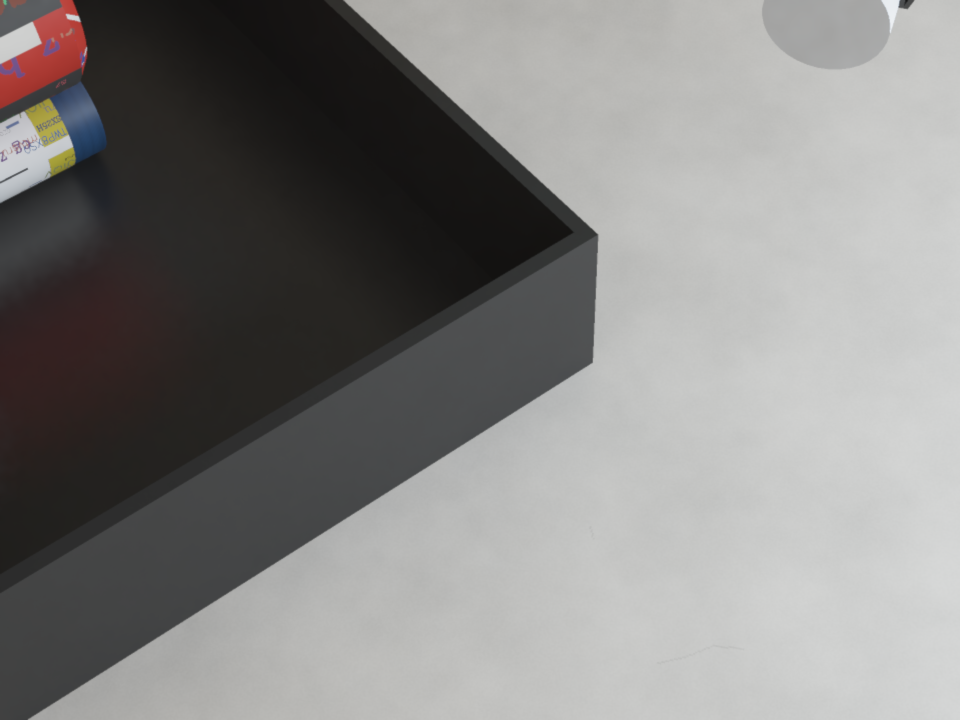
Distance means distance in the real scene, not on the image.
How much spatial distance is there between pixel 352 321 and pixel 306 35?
131mm

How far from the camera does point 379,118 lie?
749 millimetres

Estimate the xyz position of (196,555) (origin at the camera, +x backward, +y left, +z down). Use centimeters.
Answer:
(-62.4, 9.7, 6.7)

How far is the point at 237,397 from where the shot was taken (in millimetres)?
703

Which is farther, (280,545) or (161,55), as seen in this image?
(161,55)

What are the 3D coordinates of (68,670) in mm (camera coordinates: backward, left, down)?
(-620, 140, 105)

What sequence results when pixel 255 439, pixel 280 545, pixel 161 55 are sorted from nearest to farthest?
pixel 255 439
pixel 280 545
pixel 161 55

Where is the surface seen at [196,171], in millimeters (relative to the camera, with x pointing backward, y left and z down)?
(-777, 121, -80)

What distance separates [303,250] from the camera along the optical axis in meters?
0.75

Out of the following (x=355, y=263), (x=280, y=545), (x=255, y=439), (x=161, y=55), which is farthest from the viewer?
(x=161, y=55)

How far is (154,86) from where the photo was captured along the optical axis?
0.81 metres

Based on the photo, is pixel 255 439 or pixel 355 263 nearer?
pixel 255 439

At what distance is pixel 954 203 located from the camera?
2.493 feet

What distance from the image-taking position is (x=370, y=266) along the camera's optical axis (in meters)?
0.74

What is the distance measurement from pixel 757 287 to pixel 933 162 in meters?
0.11

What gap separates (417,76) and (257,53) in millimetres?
141

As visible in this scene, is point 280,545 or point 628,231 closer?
point 280,545

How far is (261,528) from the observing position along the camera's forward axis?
639mm

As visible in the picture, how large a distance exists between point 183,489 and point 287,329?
0.464 ft

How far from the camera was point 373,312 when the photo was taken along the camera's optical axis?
727 millimetres

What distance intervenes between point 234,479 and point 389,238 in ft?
0.57

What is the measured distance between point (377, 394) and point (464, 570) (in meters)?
0.07

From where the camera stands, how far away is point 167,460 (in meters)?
0.69
